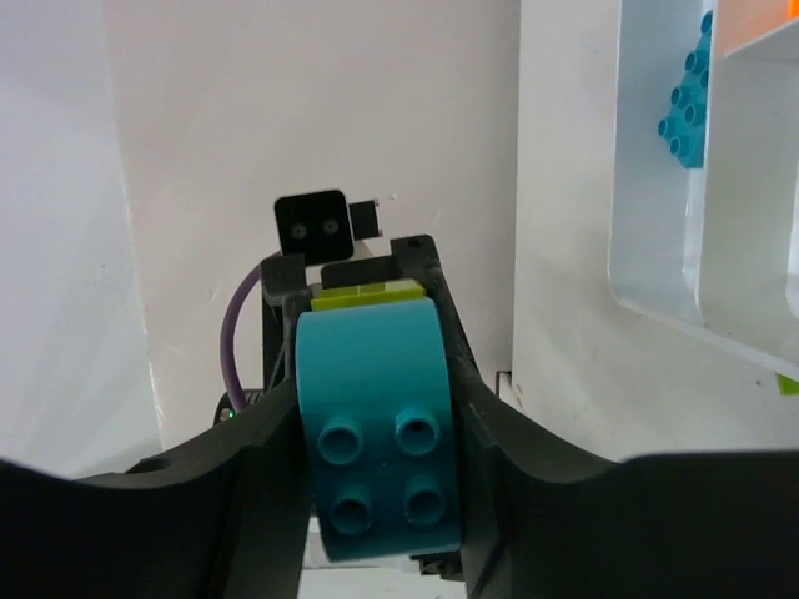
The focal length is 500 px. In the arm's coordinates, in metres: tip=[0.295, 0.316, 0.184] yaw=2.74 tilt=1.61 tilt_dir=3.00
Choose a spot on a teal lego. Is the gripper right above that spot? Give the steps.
Teal lego: pixel (372, 379)
Spot straight below the gripper: (784, 375)
Offset right in the image ≈ -0.017 m
Offset up in the image ≈ -0.042 m
Image right, in the arm's axes = (cos(yaw), sin(yaw)) = (cos(2.74), sin(2.74)) = (-0.920, 0.391)
Image up, in the arm's axes = (-sin(yaw), cos(yaw)) = (-0.391, -0.920)
Move = offset right × image right + offset up × image up = -0.017 × (-0.920, 0.391) + (-0.042) × (-0.391, -0.920) = (0.032, 0.032) m
New position = tip + move = (0.295, 0.316) + (0.032, 0.032) = (0.327, 0.348) m
Distance to move = √(0.032² + 0.032²) = 0.045 m
Lined up (within 0.02 m)? 0.045 ≥ 0.02, so no
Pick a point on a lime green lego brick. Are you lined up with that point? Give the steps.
Lime green lego brick: pixel (403, 290)
Spot straight below the gripper: (784, 375)
Offset right in the image ≈ 0.019 m (measured parallel to the ground, though from here the point appears left of the landing spot)
Offset up in the image ≈ -0.014 m (measured parallel to the ground, though from here the point appears above the landing spot)
Image right, in the arm's axes = (cos(yaw), sin(yaw)) = (cos(2.74), sin(2.74)) = (-0.920, 0.391)
Image up, in the arm's axes = (-sin(yaw), cos(yaw)) = (-0.391, -0.920)
Move = offset right × image right + offset up × image up = 0.019 × (-0.920, 0.391) + (-0.014) × (-0.391, -0.920) = (-0.012, 0.020) m
New position = tip + move = (0.295, 0.316) + (-0.012, 0.020) = (0.283, 0.336) m
Distance to move = √((-0.012)² + 0.020²) = 0.023 m
Lined up (within 0.02 m)? 0.023 ≥ 0.02, so no
